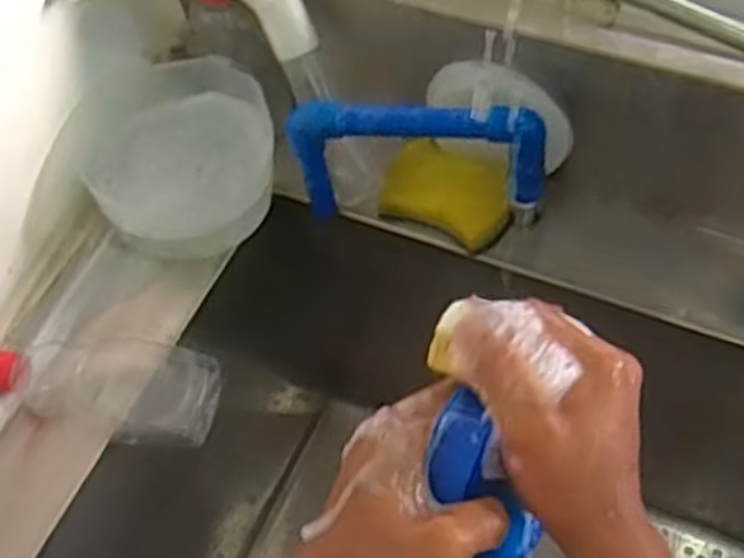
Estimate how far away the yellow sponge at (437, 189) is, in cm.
68.4
